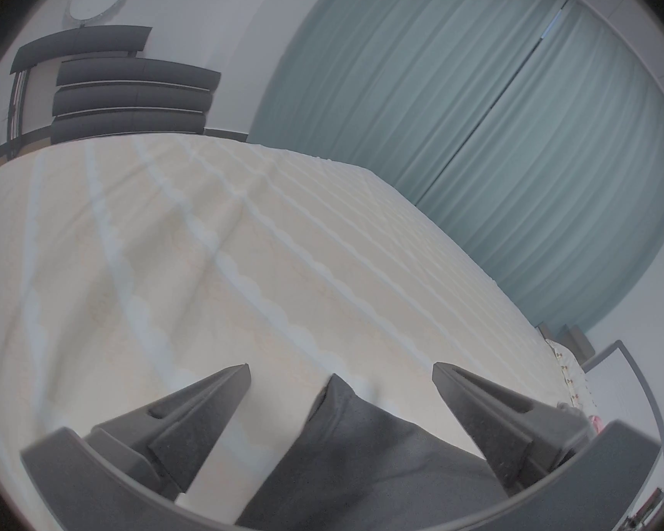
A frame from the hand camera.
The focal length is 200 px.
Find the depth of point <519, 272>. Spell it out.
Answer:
Thirty-nine inches.
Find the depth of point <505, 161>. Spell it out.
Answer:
Thirty-four inches.
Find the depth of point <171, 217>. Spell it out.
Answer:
Six inches.
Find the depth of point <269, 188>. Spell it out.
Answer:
Eleven inches.
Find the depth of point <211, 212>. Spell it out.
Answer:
Seven inches.
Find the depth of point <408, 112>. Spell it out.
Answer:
Forty-two inches.
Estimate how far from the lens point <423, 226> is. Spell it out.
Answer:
Twenty-seven inches.
